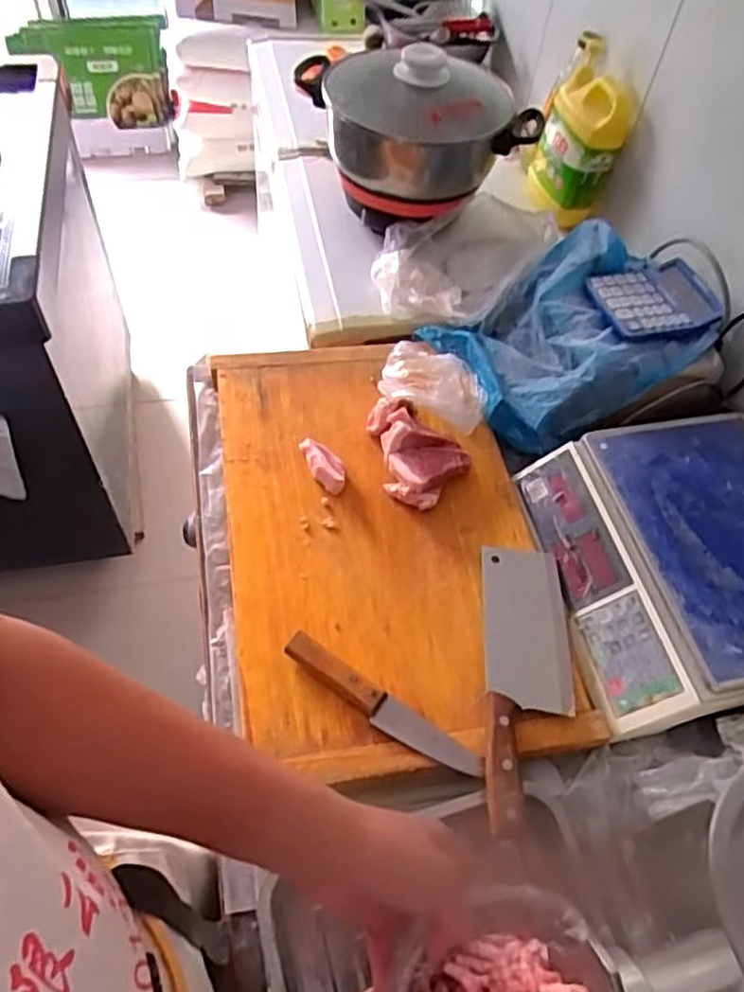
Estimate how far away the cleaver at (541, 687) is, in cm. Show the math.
Endpoints: (512, 549), (518, 840)
True size ~ 29.9 cm
Apparent size = sqrt((518 - 512)**2 + (840 - 549)**2) = 291 px
Focal length ~ 670 px
Depth = focal length * true size / apparent size = 670 * 29.9 / 291 = 68.8 cm
